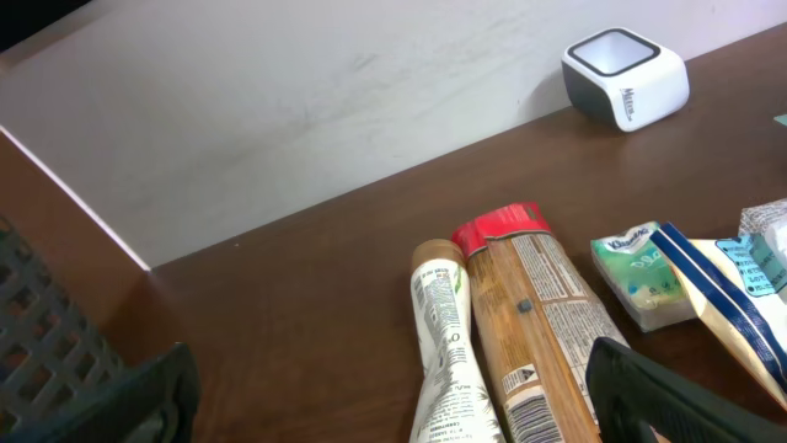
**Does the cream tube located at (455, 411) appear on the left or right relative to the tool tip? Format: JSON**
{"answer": "right"}

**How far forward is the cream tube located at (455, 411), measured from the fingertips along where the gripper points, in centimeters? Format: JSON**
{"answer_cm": 8.1}

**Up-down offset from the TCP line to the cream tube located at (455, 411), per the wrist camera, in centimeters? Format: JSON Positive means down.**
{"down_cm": 11.9}

